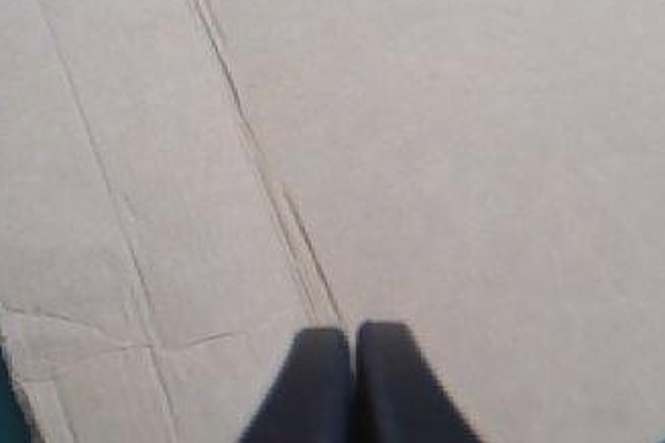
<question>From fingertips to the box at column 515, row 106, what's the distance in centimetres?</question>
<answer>Approximately 26.8 cm.</answer>
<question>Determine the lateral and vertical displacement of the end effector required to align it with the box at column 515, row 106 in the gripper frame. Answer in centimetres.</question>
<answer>Right: 6.6 cm, down: 5.2 cm.</answer>
